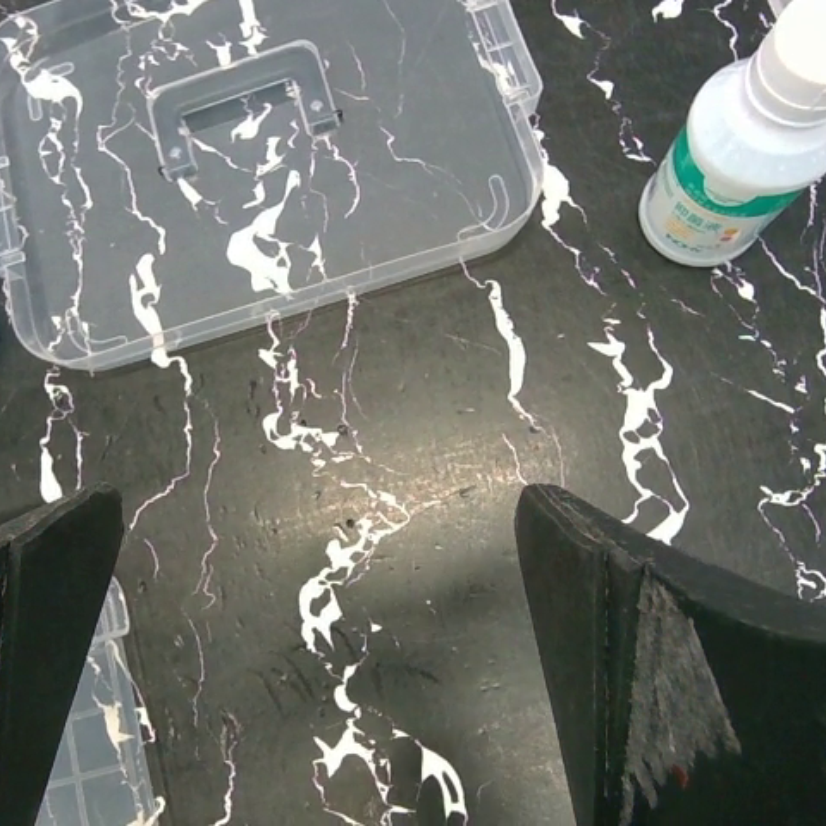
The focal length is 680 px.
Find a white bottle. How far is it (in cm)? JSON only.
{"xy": [768, 128], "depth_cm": 19.3}
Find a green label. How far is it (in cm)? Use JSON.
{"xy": [687, 172], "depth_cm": 22.4}
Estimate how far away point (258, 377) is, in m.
0.280
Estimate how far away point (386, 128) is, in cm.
29.4
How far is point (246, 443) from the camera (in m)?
0.276
